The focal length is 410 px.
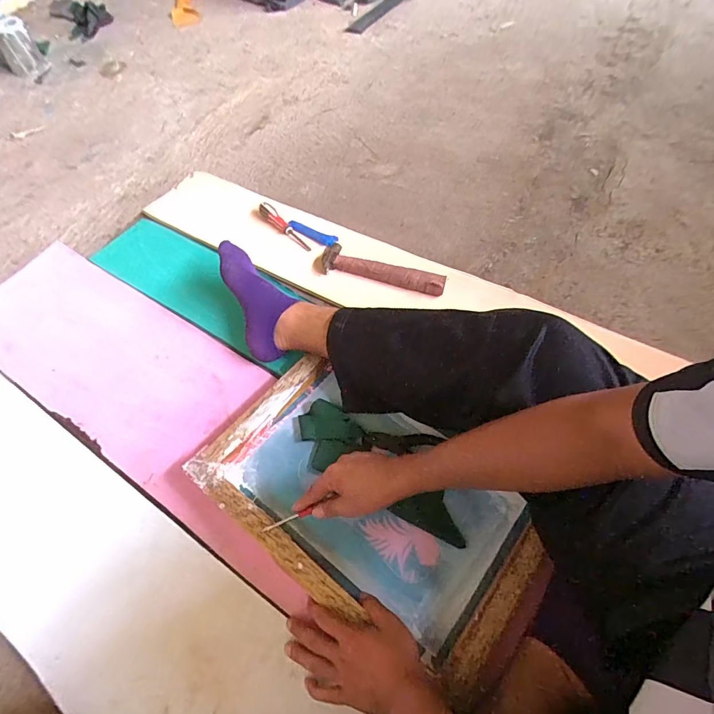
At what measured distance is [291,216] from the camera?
917 millimetres

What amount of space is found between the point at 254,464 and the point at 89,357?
1.265 ft

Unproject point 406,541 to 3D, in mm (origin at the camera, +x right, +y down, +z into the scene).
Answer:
(72, 267, 594)

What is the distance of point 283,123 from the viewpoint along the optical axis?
3.632 feet

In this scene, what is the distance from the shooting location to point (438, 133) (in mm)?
1056

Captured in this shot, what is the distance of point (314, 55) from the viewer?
4.025ft

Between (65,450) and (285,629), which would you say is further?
(65,450)

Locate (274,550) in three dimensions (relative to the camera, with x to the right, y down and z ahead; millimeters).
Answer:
(-114, 265, 565)

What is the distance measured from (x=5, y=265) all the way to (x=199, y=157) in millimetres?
498

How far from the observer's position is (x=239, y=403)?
712 millimetres

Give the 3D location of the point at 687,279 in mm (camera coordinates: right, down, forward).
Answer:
(638, -149, 795)

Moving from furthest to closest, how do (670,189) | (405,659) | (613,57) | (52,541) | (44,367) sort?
(613,57), (670,189), (44,367), (52,541), (405,659)

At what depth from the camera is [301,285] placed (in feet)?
2.755

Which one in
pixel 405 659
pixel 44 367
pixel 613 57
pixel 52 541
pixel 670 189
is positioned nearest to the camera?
pixel 405 659

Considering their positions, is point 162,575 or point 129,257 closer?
point 162,575

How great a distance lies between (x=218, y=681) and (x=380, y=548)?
25.9cm

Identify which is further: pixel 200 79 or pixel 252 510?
pixel 200 79

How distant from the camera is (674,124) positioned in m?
0.964

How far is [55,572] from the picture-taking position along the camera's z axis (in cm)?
59.1

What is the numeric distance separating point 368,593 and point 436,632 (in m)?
0.098

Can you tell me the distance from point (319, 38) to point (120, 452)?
1291 millimetres

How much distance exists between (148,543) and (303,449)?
25.9cm

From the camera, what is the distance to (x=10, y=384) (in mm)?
723
